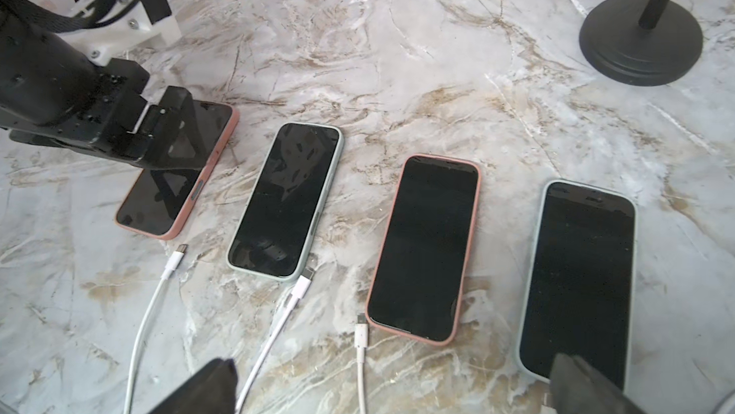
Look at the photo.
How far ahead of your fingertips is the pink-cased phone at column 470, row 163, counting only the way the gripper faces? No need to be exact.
roughly 22 cm

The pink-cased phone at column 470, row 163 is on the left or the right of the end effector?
right

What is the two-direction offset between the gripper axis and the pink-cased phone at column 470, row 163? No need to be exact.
6 cm to the right, 4 cm down

